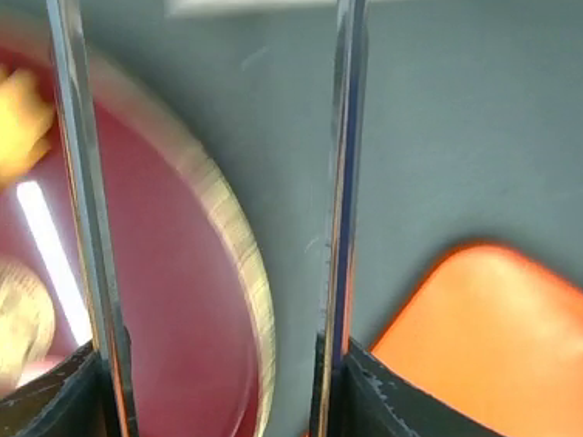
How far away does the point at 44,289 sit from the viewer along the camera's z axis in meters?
0.287

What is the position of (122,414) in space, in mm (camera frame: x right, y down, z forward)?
(-35, 41, 121)

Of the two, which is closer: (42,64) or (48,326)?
(42,64)

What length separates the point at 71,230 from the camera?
27.8 centimetres

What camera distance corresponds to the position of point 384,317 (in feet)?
0.917

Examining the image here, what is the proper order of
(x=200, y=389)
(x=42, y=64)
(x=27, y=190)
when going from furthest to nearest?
(x=200, y=389), (x=27, y=190), (x=42, y=64)

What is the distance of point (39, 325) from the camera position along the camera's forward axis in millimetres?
293

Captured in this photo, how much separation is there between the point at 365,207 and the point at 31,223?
155 millimetres

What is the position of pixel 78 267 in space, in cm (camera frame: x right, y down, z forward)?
(-10.3, 2.4, 28.3)

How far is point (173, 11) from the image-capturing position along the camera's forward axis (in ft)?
0.824

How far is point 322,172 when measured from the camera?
0.264 metres

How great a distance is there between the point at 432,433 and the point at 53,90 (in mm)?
232

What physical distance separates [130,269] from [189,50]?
0.103m

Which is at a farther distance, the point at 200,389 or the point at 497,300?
the point at 200,389

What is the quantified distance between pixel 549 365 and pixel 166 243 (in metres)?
0.181

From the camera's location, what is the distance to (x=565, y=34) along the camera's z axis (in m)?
0.241

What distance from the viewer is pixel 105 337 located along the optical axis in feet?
0.425

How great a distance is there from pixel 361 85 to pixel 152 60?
0.289 ft

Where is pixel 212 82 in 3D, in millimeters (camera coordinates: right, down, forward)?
(-34, -57, 258)

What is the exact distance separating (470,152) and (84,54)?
0.549 ft

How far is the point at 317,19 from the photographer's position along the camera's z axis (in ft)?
0.812

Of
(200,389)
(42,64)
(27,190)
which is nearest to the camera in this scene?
(42,64)
